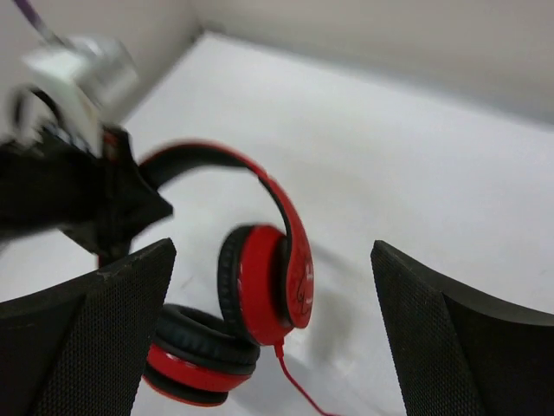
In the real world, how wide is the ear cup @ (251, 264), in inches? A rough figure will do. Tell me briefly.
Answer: roughly 2 inches
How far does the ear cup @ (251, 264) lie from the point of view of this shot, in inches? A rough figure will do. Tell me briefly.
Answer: 9 inches, roughly.
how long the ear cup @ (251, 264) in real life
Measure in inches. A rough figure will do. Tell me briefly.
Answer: around 3 inches
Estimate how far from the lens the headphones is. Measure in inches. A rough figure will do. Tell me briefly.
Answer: It's roughly 9 inches from the lens.
